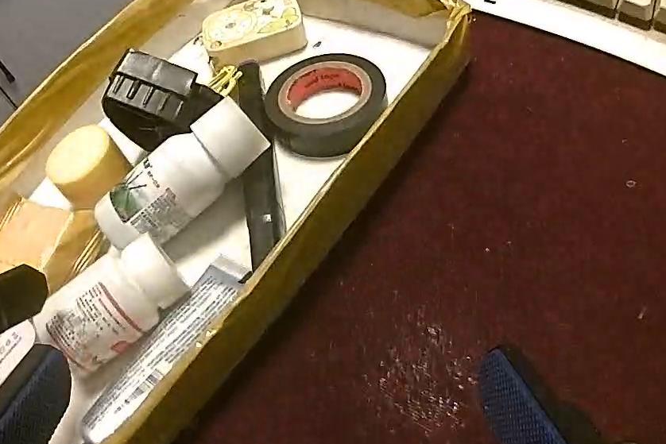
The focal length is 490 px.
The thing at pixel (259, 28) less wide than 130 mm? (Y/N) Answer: Y
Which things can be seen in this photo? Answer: In view are a shallow box holding two white bottles, a roll of black tape, a tube, a thin black bar, a ridged black object, a round yellowish object and a patterned cream item, plus a dark red surface, part of a keyboard and the gripper's fingers.
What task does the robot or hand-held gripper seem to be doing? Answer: Possibly picking items from a box
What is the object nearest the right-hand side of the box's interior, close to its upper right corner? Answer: It is a roll of black tape with a red and white inner core.
